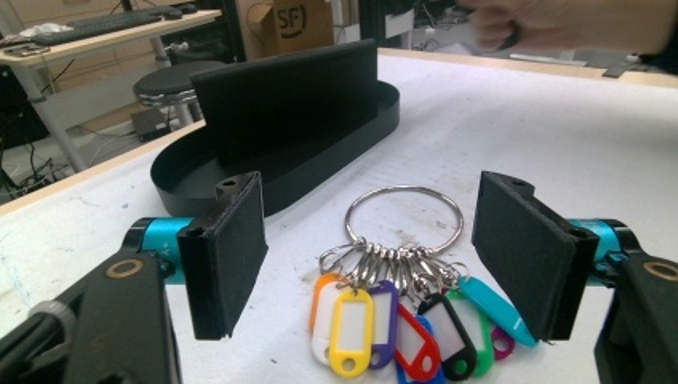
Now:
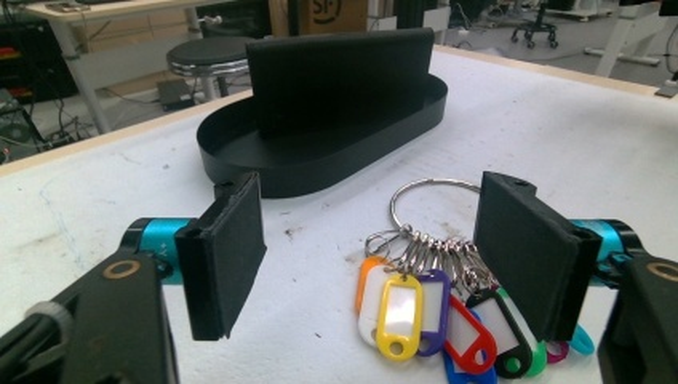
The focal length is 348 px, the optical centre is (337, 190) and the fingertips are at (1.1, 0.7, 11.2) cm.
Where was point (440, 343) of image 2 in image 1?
[390, 354]
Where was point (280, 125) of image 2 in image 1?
[237, 150]
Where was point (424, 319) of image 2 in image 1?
[374, 331]
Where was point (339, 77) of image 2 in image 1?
[290, 97]
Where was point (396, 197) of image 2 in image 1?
[351, 209]
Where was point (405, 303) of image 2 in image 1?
[356, 317]
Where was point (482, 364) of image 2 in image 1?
[428, 370]
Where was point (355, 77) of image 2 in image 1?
[305, 95]
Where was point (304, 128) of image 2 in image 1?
[262, 151]
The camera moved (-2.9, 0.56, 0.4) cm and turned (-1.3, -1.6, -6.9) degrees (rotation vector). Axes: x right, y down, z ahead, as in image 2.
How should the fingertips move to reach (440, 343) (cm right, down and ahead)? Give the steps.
Match in image 1: (390, 354)
Lens distortion: small
Corrected for the turn = (390, 354) rotated by (1.3, 1.6, 6.9) degrees = (380, 351)
Disparity in x = 380 - 440 = -60 px
Pixels from centre = 380 - 337 = 43 px
Depth = (focal length * move right - pixels from centre * move ahead) / disparity = (348 * (-2.9) - 43 * 0.4) / (-60) = (-1009.2 - 17.2) / (-60) = -1026.4 / (-60) = 17.1 cm
Right of the camera = (x - centre x) * depth / focal length = (440 - 337) * 17.1 / 348 = 5.1 cm
Down from the camera = (y - centre y) * depth / focal length = (343 - 190) * 17.1 / 348 = 7.5 cm
From the fingertips = (right, down, depth) - fingertips = (5.1, 7.5, 17.1) - (1.1, 0.7, 11.2) = (4.0, 6.8, 5.9) cm
Between the fingers? no
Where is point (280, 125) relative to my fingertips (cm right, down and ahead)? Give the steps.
Match in image 1: (237, 150)
Lens distortion: small
Corrected for the turn = (237, 150) rotated by (1.3, 1.6, 6.9) degrees = (253, 131)
Disparity in x = 253 - 280 = -27 px
Pixels from centre = 253 - 337 = -84 px
Depth = (focal length * move right - pixels from centre * move ahead) / disparity = (348 * (-2.9) - (-84) * 0.4) / (-27) = (-1009.2 - (-33.6)) / (-27) = -975.6 / (-27) = 36.1 cm
Right of the camera = (x - centre x) * depth / focal length = (280 - 337) * 36.1 / 348 = -5.9 cm
Down from the camera = (y - centre y) * depth / focal length = (125 - 190) * 36.1 / 348 = -6.7 cm
From the fingertips = (right, down, depth) - fingertips = (-5.9, -6.7, 36.1) - (1.1, 0.7, 11.2) = (-7.0, -7.4, 24.9) cm
Between the fingers? no
